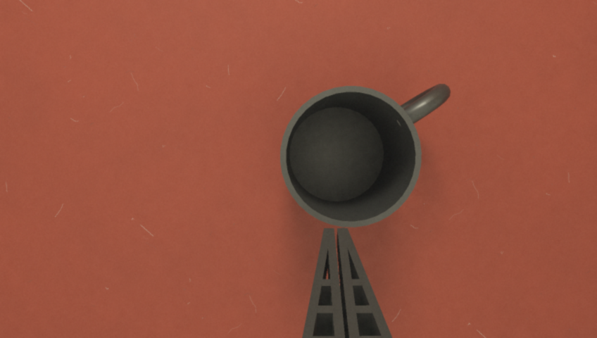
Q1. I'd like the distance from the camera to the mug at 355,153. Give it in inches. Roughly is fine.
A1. 13

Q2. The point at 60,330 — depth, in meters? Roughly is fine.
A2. 0.34

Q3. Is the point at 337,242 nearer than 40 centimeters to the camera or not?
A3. Yes.

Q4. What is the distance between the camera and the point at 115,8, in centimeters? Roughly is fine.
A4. 33

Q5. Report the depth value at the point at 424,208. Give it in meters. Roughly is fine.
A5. 0.34

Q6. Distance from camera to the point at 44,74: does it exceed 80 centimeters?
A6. No.

